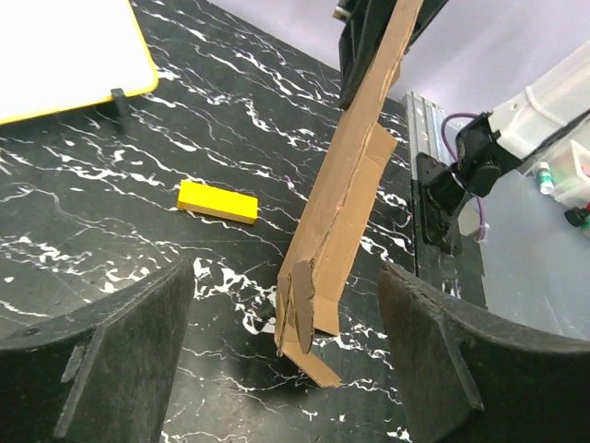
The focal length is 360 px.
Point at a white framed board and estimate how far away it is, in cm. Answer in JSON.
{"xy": [70, 51], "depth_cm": 36.9}
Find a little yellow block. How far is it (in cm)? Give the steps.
Pixel: (204, 198)
Opposite edges: (179, 193), (257, 210)
Size in pixels = √((257 - 179)² + (210 - 193)²) = 80 px
Actual size ≈ 8.6 cm
Depth = focal length · actual size / size in pixels = 360 · 8.6 / 80 = 38.7 cm
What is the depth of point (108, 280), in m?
0.32
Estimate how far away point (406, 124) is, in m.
0.69
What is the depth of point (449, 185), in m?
0.55
